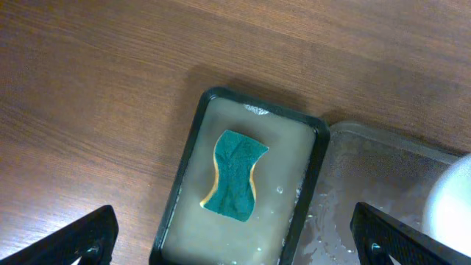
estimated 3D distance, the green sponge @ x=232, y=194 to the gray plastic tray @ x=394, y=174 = 10.2 inches
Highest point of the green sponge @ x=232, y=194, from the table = 1.4 inches
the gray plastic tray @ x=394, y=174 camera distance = 14.6 inches
